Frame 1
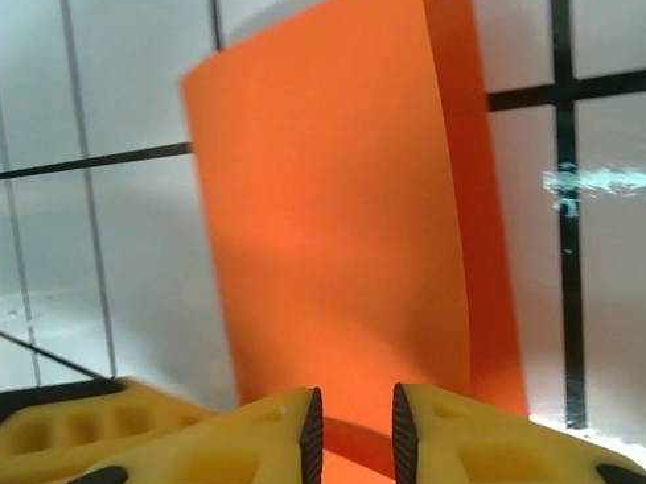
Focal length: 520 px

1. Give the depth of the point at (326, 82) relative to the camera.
0.120 meters or so.
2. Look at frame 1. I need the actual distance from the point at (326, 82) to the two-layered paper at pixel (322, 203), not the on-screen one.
I'd say 0.029 meters.
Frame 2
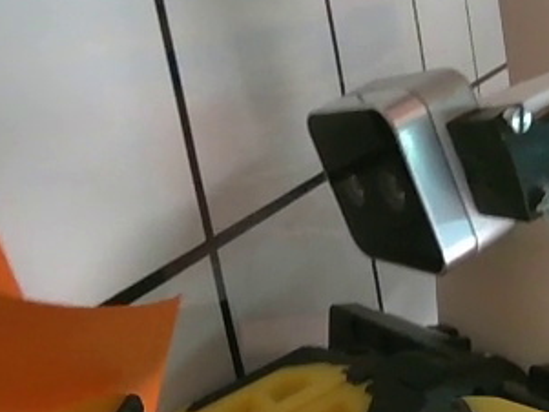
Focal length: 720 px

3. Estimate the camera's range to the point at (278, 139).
Estimated at 0.227 meters.
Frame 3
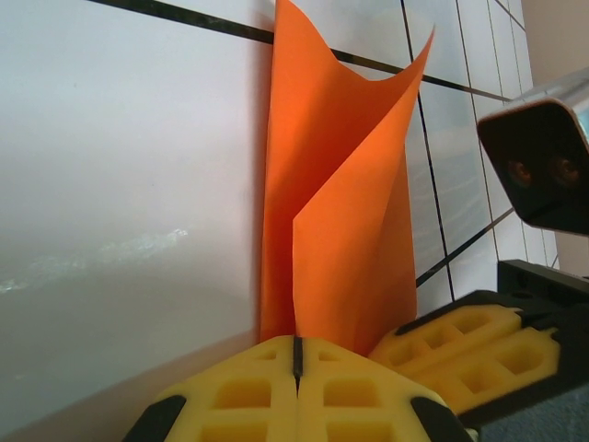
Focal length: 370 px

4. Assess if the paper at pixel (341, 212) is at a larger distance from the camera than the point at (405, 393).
yes
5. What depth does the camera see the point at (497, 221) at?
Around 0.283 meters.
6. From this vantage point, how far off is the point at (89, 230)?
Maybe 0.069 meters.
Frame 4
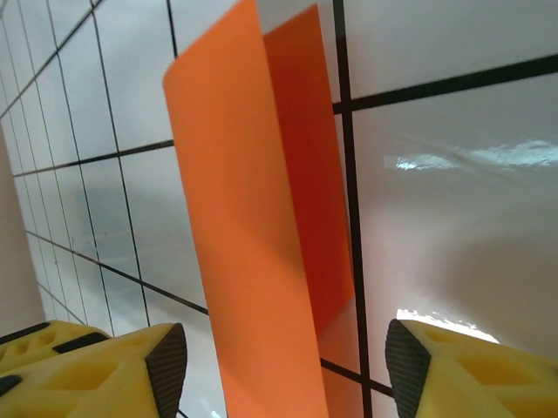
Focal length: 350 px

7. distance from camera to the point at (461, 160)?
Looks like 0.091 meters.
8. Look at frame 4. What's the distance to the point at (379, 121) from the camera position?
The depth is 0.105 meters.
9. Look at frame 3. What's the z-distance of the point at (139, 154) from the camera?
I'd say 0.078 meters.
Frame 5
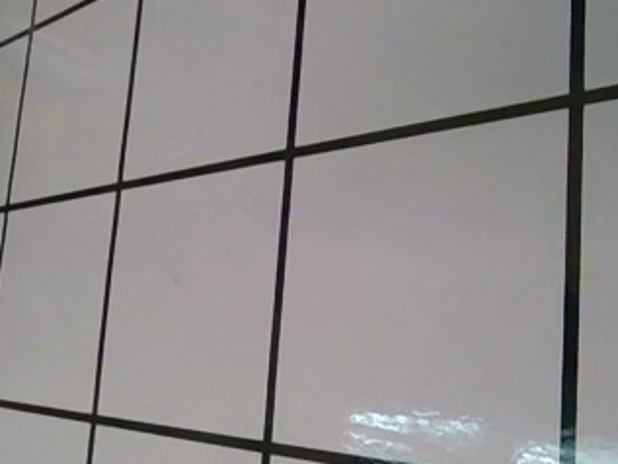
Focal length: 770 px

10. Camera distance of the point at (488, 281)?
It's about 0.211 meters away.
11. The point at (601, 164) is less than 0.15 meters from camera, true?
no
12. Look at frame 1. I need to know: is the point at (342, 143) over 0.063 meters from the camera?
yes
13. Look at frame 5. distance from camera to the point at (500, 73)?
The point at (500, 73) sits about 0.221 meters away.
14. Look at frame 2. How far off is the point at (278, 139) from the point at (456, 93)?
It comes to 0.084 meters.
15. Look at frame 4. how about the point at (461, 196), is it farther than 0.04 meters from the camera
yes
